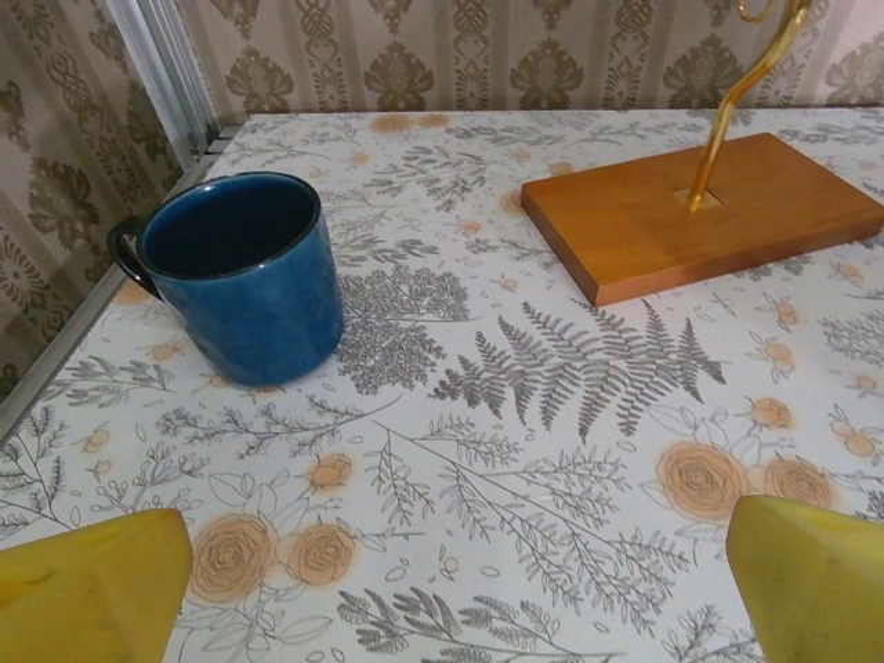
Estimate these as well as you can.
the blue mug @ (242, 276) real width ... 3.1 in
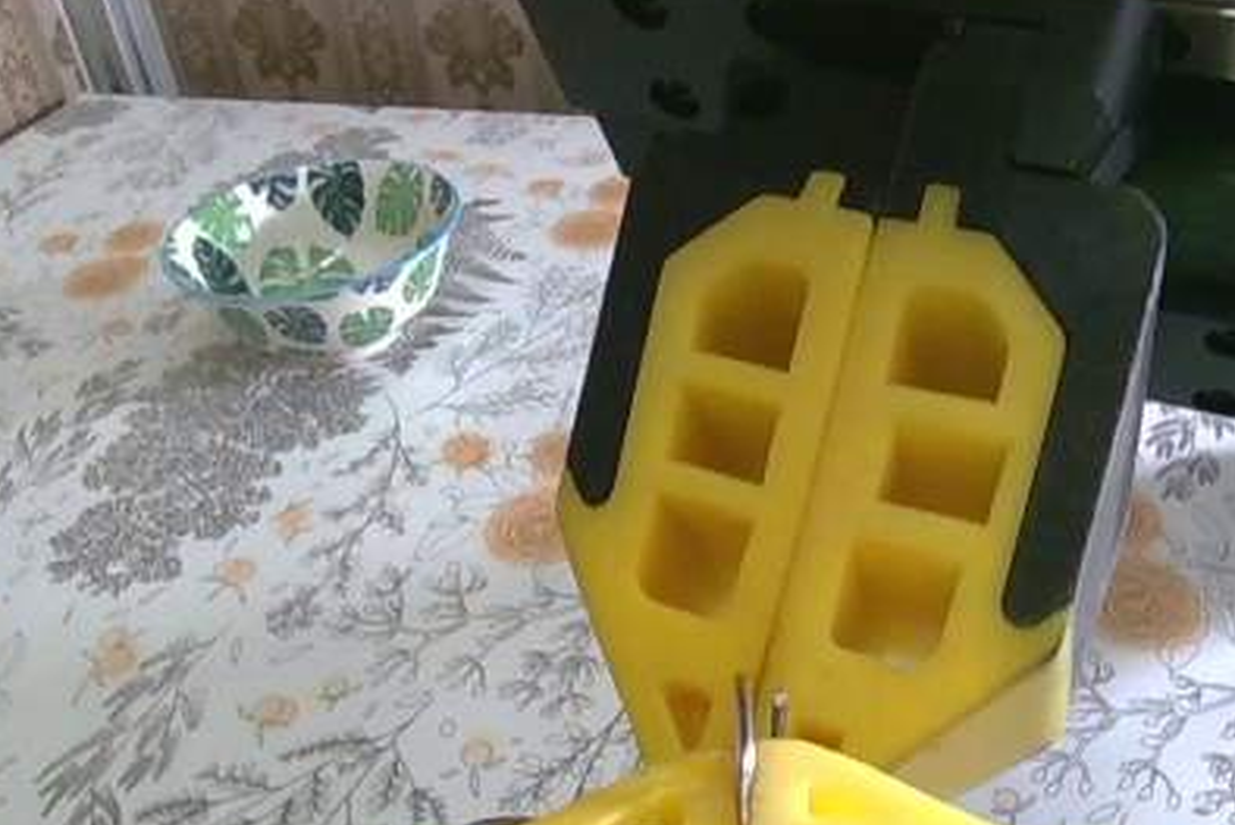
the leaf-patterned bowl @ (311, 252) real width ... 4.7 in
